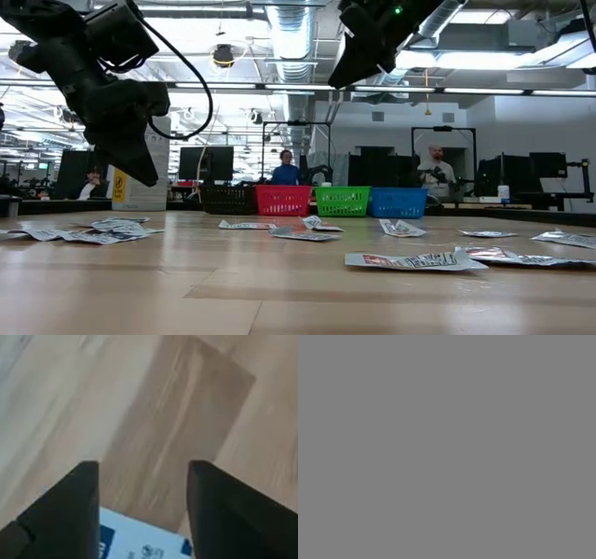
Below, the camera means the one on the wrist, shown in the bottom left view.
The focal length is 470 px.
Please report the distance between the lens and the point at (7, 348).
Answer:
15.6 cm
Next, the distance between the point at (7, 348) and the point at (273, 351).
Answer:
10.2 cm
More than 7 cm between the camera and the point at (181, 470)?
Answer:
yep
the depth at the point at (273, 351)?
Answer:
18.6 cm
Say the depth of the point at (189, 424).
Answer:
17.1 cm
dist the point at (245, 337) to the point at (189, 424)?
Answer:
4.3 cm
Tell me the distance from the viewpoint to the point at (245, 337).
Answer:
18.4 cm
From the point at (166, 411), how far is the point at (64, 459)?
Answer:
4.0 cm
